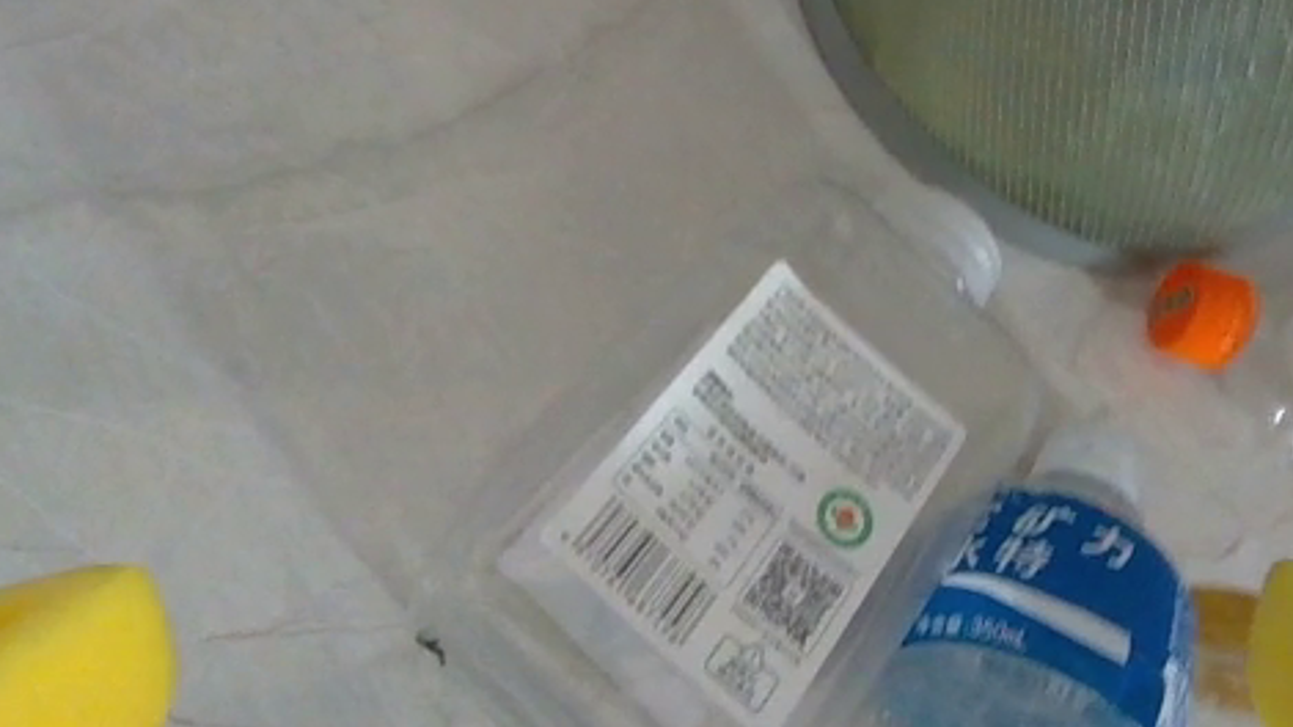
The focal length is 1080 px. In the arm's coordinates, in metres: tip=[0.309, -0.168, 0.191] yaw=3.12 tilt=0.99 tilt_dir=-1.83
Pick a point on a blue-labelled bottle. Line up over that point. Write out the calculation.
Blue-labelled bottle: at (1046, 654)
Spot straight below the gripper: (443, 724)
Offset right in the picture ≈ 0.114 m
Offset up in the picture ≈ 0.011 m
Picture right, in the arm's axes = (cos(yaw), sin(yaw)) = (cos(3.12), sin(3.12)) = (-1.000, 0.022)
Picture up, in the arm's axes = (-sin(yaw), cos(yaw)) = (-0.022, -1.000)
Move = offset right · picture right + offset up · picture up = 0.114 · (-1.000, 0.022) + 0.011 · (-0.022, -1.000) = (-0.114, -0.008) m
Goal = tip + move = (0.309, -0.168) + (-0.114, -0.008) = (0.195, -0.176) m
Length of the move = √((-0.114)² + (-0.008)²) = 0.114 m
Lined up already (within 0.02 m)? 0.114 ≥ 0.02, so no
